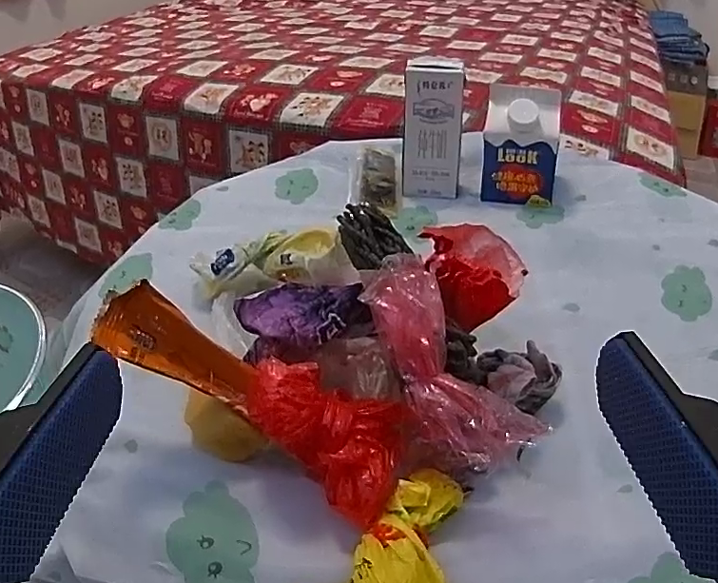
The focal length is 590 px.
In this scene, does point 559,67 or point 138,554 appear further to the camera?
point 559,67

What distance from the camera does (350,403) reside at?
0.278 m

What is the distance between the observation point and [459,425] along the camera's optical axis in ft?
0.846

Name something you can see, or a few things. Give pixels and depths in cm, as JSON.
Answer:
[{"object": "dark packet", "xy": [373, 172], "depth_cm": 57.5}, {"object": "orange wrapper", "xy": [170, 343], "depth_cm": 27.8}, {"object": "white carton", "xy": [435, 127], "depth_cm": 53.2}, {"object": "blue carton", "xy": [518, 149], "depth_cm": 52.2}]

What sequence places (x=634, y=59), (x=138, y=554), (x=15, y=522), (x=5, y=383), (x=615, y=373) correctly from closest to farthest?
(x=15, y=522)
(x=615, y=373)
(x=138, y=554)
(x=5, y=383)
(x=634, y=59)

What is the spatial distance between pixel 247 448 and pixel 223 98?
72.1cm

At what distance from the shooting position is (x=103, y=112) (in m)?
0.995

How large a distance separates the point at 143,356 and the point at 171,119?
2.470ft

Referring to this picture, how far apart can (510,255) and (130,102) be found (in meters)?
0.853

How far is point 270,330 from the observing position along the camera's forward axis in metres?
0.305

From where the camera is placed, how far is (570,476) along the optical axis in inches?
11.73

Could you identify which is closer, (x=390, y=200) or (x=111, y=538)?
(x=111, y=538)

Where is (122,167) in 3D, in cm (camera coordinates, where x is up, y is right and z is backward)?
(22.6, -45.9, -105.2)

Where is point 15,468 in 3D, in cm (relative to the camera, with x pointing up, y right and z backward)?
(-2.8, -4.9, -7.2)

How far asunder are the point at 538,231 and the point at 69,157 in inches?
39.74

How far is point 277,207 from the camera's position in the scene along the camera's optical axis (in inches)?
21.38

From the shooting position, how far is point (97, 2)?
2404mm

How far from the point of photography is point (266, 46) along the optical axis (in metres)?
1.107
